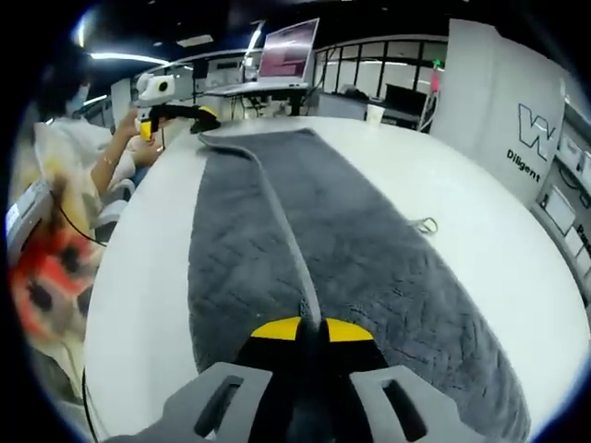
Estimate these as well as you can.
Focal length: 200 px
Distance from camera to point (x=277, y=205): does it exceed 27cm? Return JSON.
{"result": false}
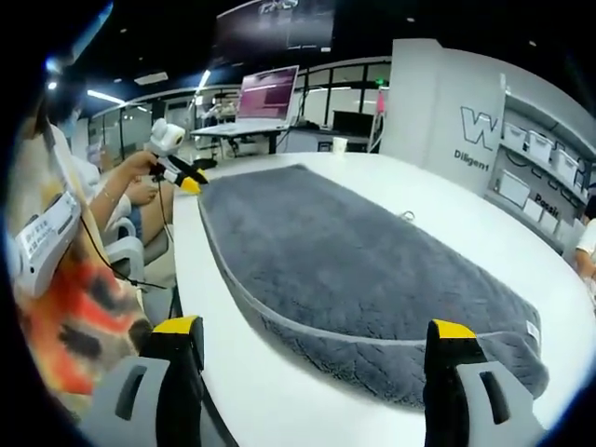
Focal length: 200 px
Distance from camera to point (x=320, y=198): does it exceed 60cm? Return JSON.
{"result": false}
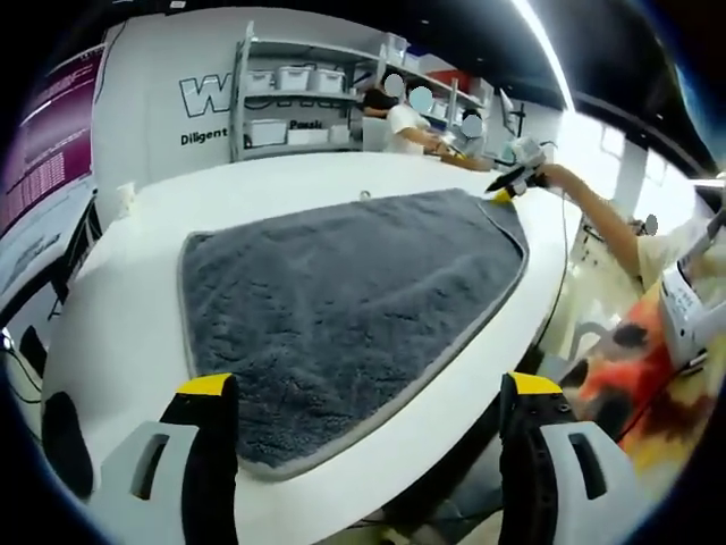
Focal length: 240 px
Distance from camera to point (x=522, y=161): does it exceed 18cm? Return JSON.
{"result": true}
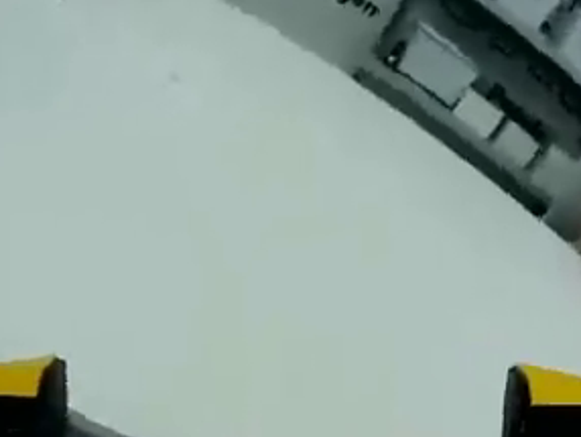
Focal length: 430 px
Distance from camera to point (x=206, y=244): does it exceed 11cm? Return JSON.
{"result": true}
